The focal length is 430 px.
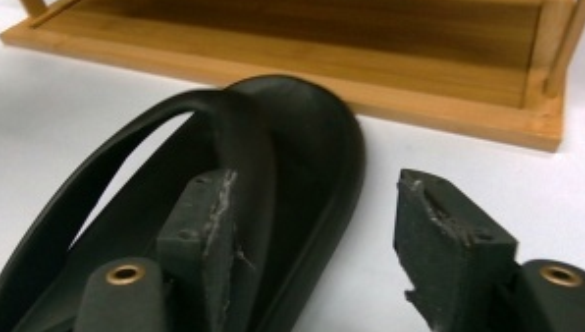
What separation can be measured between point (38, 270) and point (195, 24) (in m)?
0.243

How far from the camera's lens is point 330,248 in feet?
0.614

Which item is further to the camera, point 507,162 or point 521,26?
point 521,26

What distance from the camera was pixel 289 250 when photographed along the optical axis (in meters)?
0.173

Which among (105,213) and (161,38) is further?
(161,38)

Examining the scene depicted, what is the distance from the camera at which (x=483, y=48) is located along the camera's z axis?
0.292 meters

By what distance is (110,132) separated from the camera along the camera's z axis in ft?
0.926

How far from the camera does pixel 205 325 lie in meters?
0.073

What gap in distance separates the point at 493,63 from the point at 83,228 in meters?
0.267

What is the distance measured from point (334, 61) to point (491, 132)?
11.7 centimetres

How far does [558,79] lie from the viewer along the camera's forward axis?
237 millimetres

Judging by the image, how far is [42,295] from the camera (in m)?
0.198

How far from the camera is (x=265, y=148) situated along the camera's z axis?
17.5 centimetres

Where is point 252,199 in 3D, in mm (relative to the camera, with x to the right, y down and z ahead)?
(-14, 12, 152)

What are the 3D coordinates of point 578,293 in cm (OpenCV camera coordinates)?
(4.2, 1.9, 6.3)

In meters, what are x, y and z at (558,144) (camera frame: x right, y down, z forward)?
(0.137, -0.011, 0.223)

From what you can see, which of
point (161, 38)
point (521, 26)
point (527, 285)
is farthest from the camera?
point (161, 38)

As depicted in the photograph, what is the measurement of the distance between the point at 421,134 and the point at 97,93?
235mm

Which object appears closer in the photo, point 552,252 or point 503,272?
point 503,272

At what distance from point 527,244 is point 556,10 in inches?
8.06

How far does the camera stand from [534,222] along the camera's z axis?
20.0 cm

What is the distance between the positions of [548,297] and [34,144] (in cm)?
30.7

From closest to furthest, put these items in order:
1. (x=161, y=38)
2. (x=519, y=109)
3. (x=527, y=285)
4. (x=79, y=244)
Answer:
(x=527, y=285), (x=79, y=244), (x=519, y=109), (x=161, y=38)
